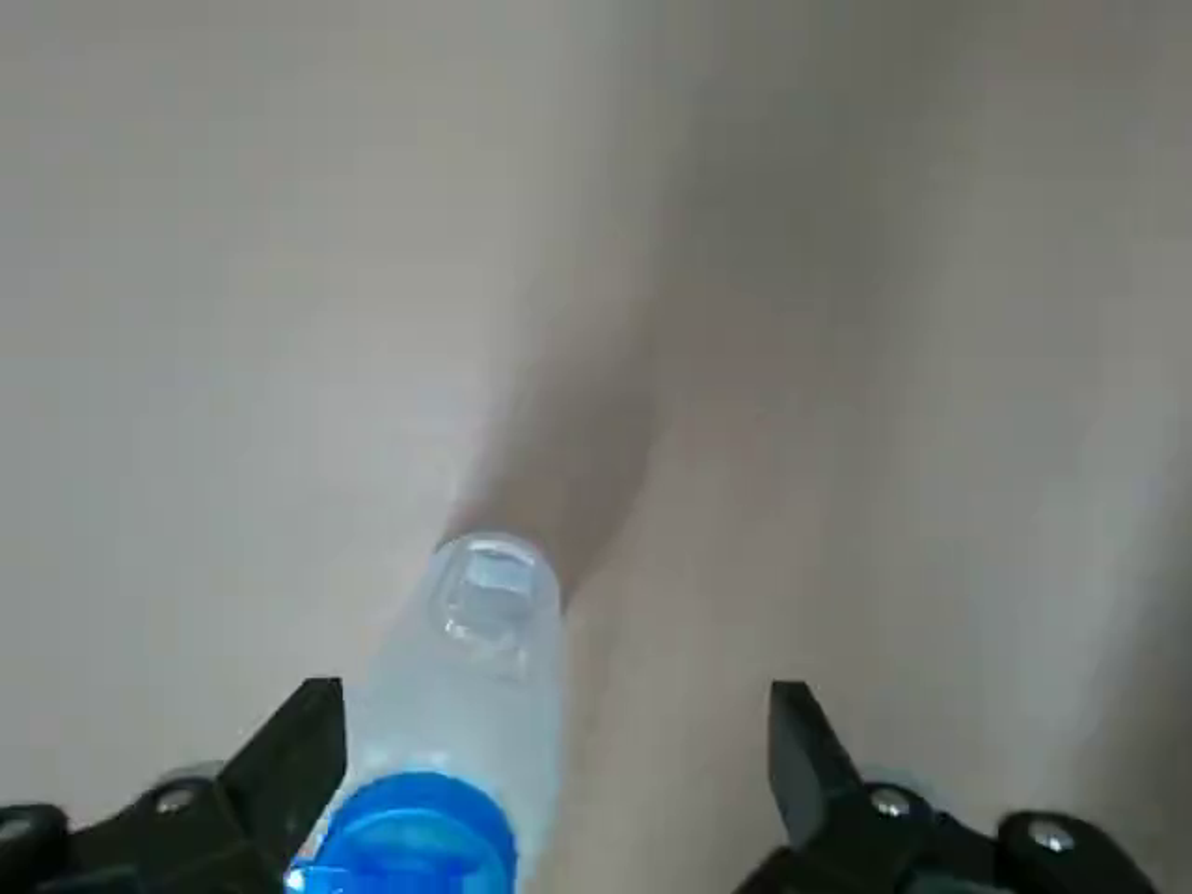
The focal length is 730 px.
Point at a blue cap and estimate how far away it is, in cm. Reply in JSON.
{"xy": [416, 833], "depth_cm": 21.8}
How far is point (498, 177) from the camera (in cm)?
41.1
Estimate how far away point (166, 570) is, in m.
0.438
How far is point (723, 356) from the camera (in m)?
0.435
